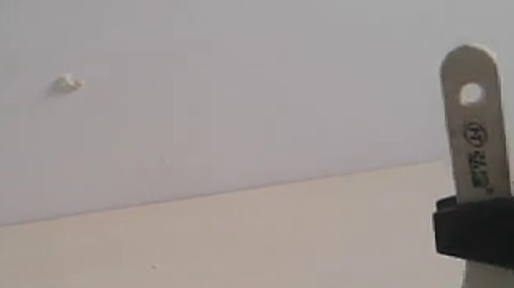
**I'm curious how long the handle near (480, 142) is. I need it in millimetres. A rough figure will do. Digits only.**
70

